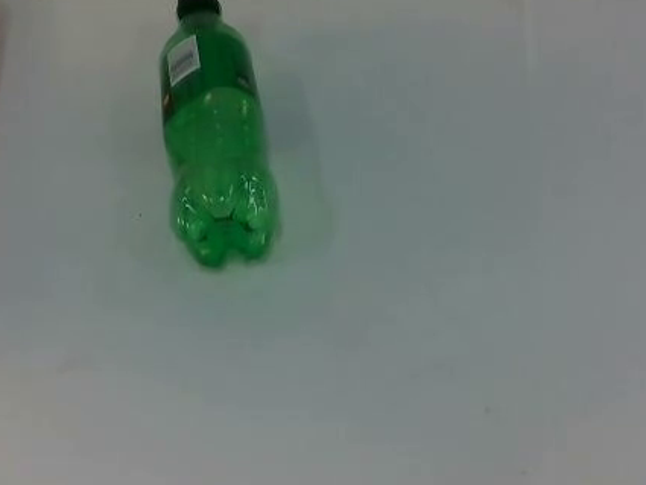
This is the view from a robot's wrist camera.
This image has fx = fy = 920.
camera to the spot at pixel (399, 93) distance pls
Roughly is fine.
approximately 64 cm
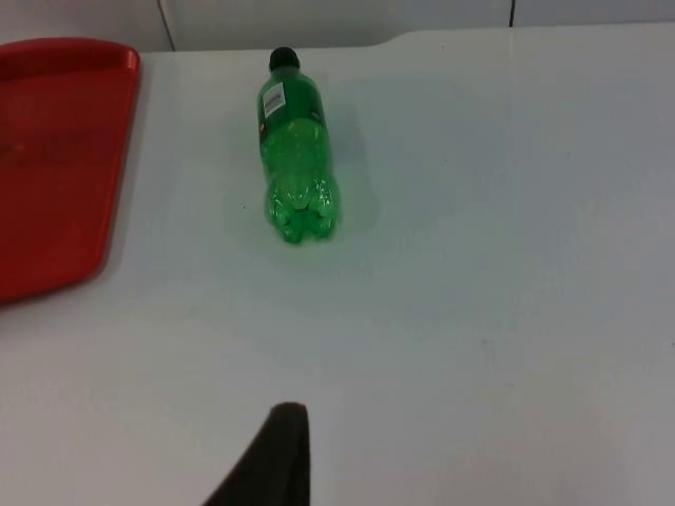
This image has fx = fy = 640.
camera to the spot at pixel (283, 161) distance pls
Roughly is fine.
approximately 53 cm
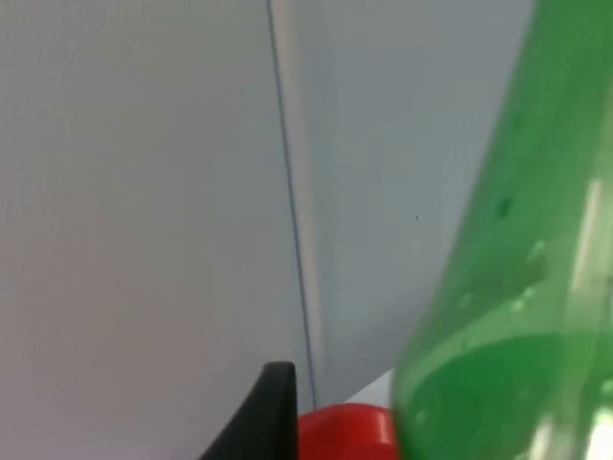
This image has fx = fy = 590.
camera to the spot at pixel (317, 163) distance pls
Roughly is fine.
approximately 33 cm
